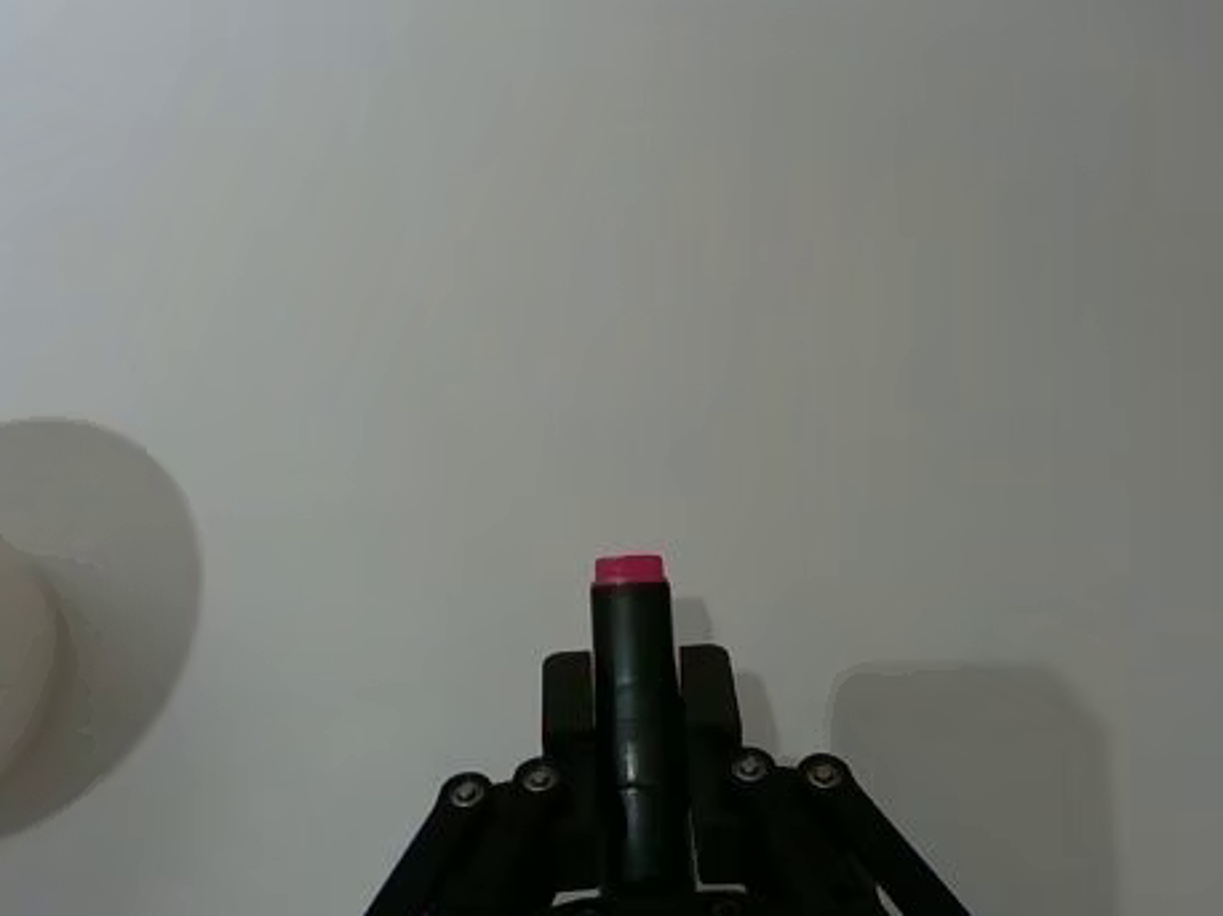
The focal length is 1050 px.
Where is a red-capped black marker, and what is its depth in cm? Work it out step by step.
Location: (636, 703)
Opposite edges: (596, 725), (681, 720)
Size in the image = √((681 − 596)² + (725 − 720)²) = 85 px
True size ≈ 1.2 cm
Distance from the camera = focal length × true size / size in the image = 1050 × 1.2 / 85 = 14.8 cm
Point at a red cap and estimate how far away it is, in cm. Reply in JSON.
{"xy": [650, 567], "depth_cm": 16.7}
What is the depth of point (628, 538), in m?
0.28
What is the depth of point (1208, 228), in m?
0.31
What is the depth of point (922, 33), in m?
0.34
